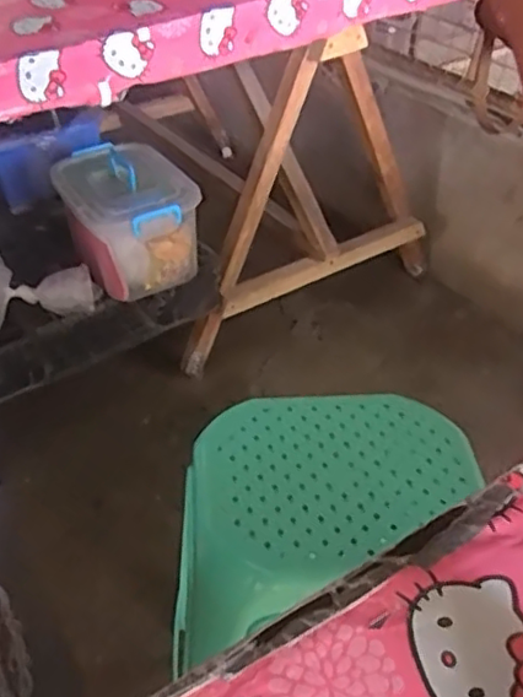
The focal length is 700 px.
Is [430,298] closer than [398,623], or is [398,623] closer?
[398,623]

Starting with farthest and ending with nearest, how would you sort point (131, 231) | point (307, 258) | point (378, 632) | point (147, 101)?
1. point (147, 101)
2. point (307, 258)
3. point (131, 231)
4. point (378, 632)

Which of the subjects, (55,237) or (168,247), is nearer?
(168,247)

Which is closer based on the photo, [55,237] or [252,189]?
[252,189]

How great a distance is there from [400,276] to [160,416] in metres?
0.84

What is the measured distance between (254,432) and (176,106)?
211.3cm

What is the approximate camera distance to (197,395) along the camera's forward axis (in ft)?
5.79

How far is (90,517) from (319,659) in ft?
3.74

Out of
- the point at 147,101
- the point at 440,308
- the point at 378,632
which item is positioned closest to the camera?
the point at 378,632

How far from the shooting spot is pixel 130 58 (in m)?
1.12

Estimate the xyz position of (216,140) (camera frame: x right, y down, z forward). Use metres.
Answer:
(-0.176, -0.795, 2.748)

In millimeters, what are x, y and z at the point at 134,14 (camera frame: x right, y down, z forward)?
(-212, -551, 1191)

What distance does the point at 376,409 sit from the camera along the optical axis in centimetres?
86.4

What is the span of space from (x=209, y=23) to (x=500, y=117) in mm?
911

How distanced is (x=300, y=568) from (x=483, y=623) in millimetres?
331

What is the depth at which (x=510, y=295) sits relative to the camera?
6.176 feet

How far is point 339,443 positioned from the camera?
0.82m

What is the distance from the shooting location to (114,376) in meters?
1.75

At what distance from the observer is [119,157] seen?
1.49m

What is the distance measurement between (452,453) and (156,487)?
32.50 inches

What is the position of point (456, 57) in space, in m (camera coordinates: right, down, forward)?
(0.527, -0.790, 2.010)

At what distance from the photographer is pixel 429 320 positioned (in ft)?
6.29

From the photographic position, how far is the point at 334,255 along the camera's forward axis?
177.8cm
